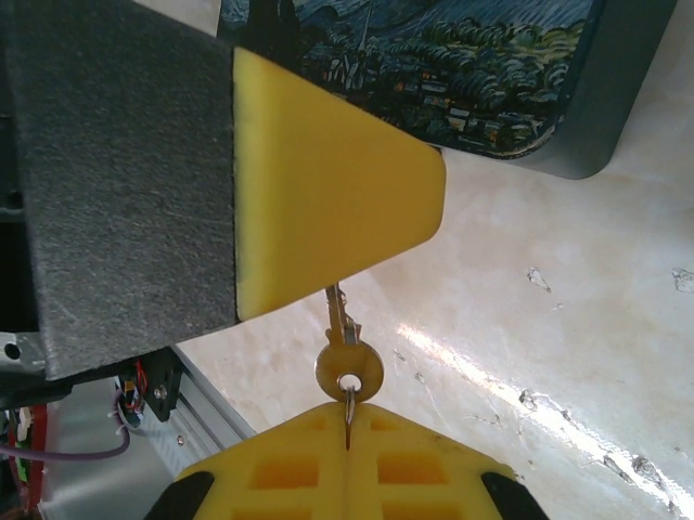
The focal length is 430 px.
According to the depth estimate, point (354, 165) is 6.0 centimetres from the camera.
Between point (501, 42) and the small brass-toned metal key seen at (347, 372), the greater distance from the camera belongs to point (501, 42).
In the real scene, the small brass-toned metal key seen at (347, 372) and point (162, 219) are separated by 5.6 centimetres, point to point.
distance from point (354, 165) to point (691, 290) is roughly 15.2 centimetres
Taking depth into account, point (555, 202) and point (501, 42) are 8.4 centimetres apart.
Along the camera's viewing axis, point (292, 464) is 7.2 centimetres out.
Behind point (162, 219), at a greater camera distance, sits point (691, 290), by 9.3 centimetres.
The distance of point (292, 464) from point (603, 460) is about 15.5 centimetres.
